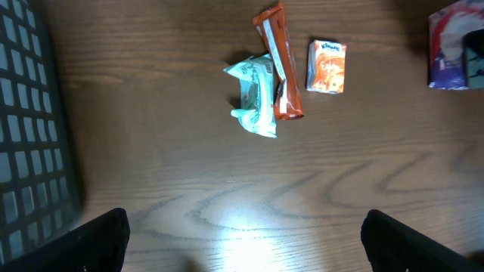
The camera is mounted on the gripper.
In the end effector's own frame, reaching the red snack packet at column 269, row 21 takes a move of 0.037 metres right, 0.066 metres up and 0.332 metres forward.
